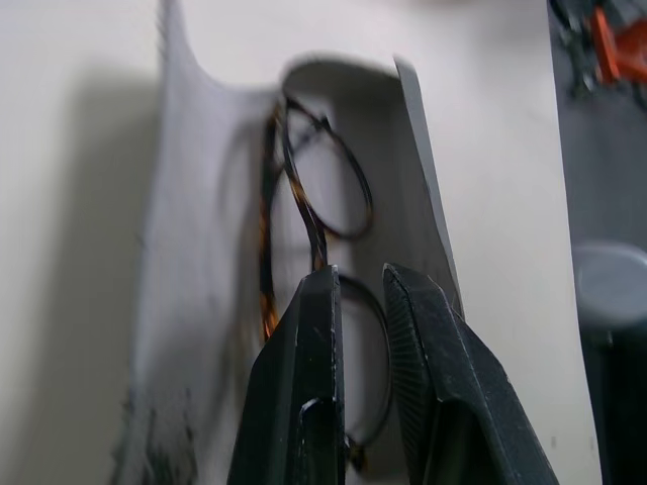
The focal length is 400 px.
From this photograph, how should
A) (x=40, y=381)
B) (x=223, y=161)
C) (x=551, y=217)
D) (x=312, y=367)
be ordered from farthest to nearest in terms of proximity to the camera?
(x=551, y=217)
(x=223, y=161)
(x=40, y=381)
(x=312, y=367)

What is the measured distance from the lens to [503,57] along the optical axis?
0.231 m

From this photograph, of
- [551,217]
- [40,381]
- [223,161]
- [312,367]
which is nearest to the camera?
[312,367]

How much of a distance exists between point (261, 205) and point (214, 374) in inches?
2.46

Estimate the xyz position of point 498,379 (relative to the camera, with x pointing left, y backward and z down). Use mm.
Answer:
(-28, -63, 21)

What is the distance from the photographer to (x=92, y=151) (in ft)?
0.447

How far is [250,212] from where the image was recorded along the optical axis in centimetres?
14.9

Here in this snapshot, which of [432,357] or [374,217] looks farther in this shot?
[374,217]

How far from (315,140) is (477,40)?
0.133 meters

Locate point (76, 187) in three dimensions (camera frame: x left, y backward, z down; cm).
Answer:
(8.2, -13.0, -1.9)

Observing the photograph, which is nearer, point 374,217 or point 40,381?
point 40,381

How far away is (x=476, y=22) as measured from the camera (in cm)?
23.3

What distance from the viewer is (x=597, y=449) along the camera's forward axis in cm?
16.4

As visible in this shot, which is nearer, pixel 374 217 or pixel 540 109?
pixel 374 217

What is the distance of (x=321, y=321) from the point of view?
7.2cm

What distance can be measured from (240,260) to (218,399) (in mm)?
47

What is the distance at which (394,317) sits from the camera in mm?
83

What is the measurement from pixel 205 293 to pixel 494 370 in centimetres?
9.6

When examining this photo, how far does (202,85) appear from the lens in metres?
0.159

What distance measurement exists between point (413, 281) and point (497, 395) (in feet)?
0.093

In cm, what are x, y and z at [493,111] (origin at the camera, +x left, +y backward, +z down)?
(-9.1, -21.2, -7.2)

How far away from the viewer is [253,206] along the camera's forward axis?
0.491 ft
